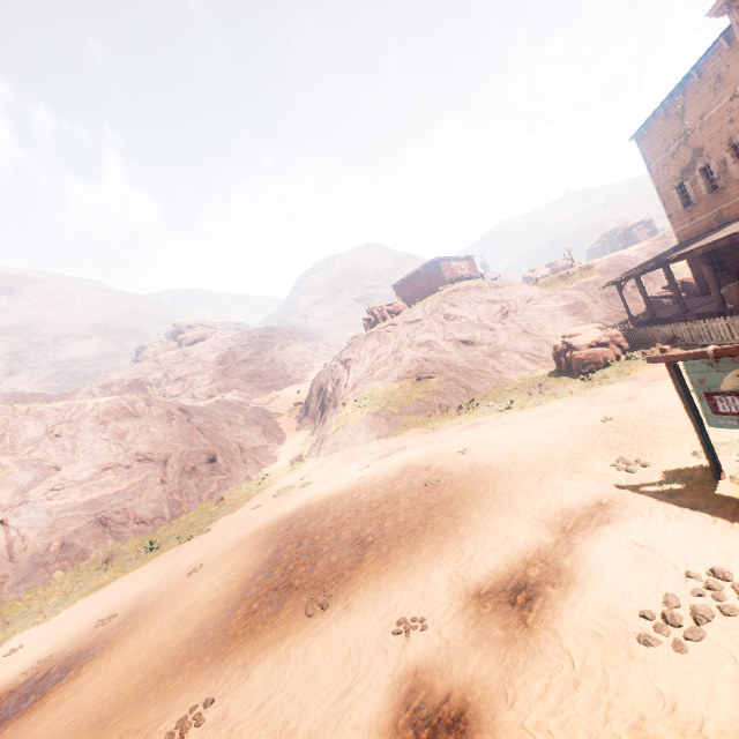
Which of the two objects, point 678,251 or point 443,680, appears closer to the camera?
point 443,680

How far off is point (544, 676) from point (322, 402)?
98.3ft

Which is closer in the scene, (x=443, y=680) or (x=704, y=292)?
(x=443, y=680)

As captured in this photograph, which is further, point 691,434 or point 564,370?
point 564,370

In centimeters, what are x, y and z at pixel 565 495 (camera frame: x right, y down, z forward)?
(402, 260, 759)

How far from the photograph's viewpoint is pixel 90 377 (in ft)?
235

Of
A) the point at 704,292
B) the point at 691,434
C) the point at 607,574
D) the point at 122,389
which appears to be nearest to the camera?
the point at 607,574

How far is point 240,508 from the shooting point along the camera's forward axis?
62.3 ft

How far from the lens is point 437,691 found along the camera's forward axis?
430 cm

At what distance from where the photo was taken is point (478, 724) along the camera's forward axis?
3705 mm

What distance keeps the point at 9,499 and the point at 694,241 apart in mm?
37073

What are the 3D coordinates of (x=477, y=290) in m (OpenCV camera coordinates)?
(8.82, -6.46, 30.19)

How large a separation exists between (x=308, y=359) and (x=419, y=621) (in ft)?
189

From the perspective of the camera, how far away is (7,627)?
45.6 ft

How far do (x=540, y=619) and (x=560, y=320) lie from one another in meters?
26.5

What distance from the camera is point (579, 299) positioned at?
1201 inches

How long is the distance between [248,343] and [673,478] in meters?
61.7

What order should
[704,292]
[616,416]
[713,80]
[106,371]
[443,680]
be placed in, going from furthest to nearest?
1. [106,371]
2. [704,292]
3. [713,80]
4. [616,416]
5. [443,680]

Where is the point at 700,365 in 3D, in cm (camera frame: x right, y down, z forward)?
(505, -6, 564)

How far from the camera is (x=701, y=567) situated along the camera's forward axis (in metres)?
4.57

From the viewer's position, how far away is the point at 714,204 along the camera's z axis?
723 inches

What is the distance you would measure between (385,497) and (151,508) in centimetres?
1662

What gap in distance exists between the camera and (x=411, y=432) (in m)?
19.6
